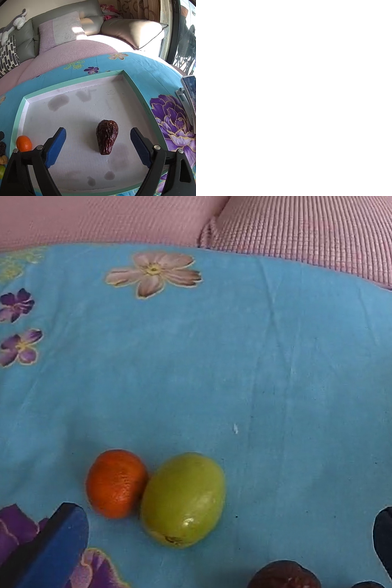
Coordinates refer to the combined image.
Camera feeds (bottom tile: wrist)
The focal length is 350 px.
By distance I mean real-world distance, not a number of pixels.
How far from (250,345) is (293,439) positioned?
82 mm

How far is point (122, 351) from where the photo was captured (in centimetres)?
25.0

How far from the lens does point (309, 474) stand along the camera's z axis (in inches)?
7.41

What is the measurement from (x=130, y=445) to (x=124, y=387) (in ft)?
0.147

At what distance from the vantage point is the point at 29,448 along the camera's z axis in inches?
7.85

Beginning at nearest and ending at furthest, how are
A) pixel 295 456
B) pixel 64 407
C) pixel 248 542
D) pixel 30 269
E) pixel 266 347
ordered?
pixel 248 542, pixel 295 456, pixel 64 407, pixel 266 347, pixel 30 269

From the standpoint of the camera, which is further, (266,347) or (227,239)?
(227,239)

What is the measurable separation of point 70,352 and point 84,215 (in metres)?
0.303

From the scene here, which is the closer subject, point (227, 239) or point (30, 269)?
point (30, 269)

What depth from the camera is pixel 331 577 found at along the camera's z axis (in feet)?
0.489

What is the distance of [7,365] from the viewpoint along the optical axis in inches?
9.53

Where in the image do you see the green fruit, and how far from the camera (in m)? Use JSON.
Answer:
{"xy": [183, 499], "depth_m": 0.154}

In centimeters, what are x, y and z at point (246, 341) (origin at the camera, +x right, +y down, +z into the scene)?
(3.8, -3.8, 25.5)

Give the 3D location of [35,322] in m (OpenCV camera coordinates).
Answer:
(-0.140, -0.060, 0.272)

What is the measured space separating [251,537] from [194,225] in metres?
0.427

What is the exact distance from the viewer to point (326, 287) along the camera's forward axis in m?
0.298

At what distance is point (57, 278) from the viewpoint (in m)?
0.310

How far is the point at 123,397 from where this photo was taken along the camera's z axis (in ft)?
0.735
